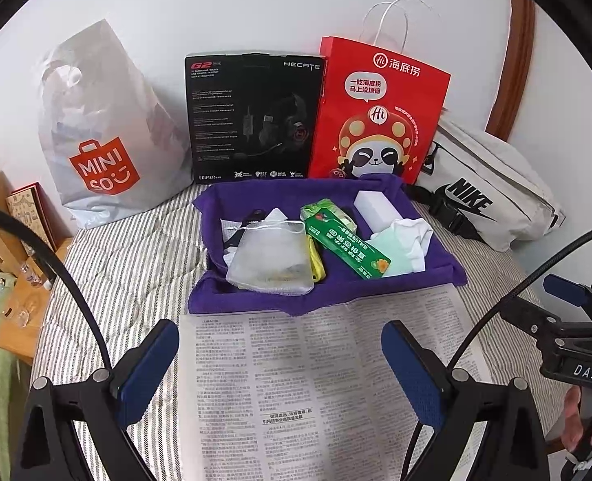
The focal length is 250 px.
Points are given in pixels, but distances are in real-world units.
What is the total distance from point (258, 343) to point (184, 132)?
14.32 inches

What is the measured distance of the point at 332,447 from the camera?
17.4 cm

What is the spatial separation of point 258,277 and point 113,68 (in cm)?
29.6

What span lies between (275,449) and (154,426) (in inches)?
4.74

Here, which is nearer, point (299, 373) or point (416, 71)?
point (299, 373)

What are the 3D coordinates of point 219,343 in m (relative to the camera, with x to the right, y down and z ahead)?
(-0.080, 0.107, 0.237)

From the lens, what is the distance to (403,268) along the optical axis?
31.8 centimetres

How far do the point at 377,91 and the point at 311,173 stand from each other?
0.638 ft

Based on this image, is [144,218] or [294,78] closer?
[294,78]

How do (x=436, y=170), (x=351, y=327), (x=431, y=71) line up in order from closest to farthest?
(x=351, y=327) → (x=431, y=71) → (x=436, y=170)

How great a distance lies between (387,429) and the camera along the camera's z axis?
7.38 inches

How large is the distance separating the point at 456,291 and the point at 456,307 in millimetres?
30

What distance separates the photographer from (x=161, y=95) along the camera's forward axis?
0.346 meters

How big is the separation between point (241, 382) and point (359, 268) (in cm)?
19.2

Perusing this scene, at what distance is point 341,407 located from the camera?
0.205 meters

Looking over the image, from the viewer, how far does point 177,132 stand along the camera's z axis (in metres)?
0.361

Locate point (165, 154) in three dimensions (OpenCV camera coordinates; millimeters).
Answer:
(-199, -135, 334)

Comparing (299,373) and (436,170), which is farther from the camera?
(436,170)

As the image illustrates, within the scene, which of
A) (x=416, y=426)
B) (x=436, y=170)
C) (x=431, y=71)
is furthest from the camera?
(x=436, y=170)

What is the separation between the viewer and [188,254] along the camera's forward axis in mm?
319

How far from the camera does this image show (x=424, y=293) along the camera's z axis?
1.021 feet

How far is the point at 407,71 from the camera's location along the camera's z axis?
12.58 inches

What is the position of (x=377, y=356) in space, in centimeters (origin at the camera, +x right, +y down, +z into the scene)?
(9.3, 12.7, 24.7)
